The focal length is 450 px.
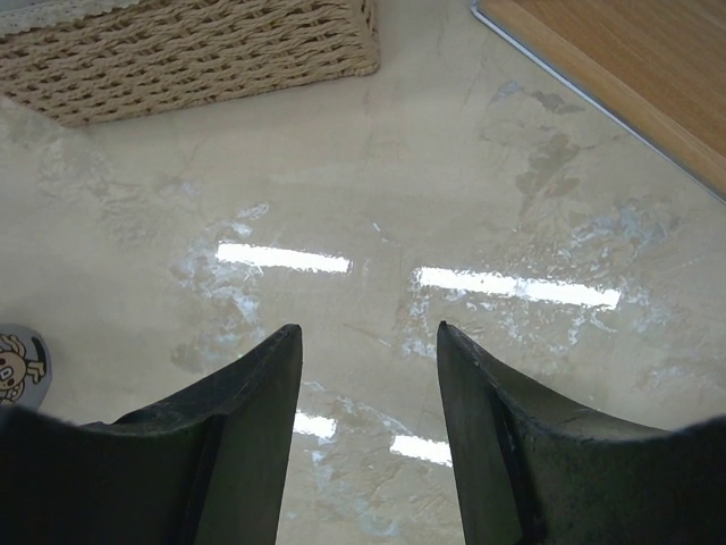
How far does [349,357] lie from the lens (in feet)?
1.241

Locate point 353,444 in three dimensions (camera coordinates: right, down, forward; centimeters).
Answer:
(-1.6, 13.7, 36.9)

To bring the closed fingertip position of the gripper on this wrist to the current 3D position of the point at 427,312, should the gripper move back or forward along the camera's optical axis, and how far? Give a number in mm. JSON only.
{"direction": "forward", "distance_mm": 219}

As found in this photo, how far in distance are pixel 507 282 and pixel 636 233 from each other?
4.08 inches

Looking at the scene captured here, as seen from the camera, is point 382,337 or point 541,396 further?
point 382,337

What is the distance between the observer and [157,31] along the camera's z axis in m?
0.333

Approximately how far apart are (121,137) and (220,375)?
0.457m

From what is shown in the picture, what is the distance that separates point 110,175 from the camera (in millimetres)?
456

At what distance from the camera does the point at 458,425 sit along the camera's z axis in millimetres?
115

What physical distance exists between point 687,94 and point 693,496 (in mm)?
395

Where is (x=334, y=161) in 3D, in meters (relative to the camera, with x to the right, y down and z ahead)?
(-0.034, -0.106, 0.402)

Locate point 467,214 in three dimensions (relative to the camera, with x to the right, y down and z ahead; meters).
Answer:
(0.079, -0.054, 0.370)

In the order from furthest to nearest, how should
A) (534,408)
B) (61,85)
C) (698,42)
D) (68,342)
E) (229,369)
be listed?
1. (68,342)
2. (61,85)
3. (698,42)
4. (229,369)
5. (534,408)

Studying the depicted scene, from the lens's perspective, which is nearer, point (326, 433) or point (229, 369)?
point (229, 369)

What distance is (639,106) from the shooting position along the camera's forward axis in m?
0.339

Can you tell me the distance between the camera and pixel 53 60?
359 millimetres

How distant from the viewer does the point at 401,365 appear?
0.368m

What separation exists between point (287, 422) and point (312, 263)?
281mm

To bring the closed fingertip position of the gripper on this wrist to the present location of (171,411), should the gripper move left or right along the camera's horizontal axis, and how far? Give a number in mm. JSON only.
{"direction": "left", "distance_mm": 33}

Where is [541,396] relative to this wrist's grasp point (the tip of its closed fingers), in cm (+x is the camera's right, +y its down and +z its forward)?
(3.4, 0.5, -6.3)

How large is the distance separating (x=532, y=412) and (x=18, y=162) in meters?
0.603

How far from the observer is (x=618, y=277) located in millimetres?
339

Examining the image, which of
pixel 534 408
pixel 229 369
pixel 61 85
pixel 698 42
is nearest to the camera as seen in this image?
pixel 534 408

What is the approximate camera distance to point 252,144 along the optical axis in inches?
16.65

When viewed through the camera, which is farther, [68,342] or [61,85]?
[68,342]

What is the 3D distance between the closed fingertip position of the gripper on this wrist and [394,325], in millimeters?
226

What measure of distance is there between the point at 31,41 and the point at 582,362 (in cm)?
48.7
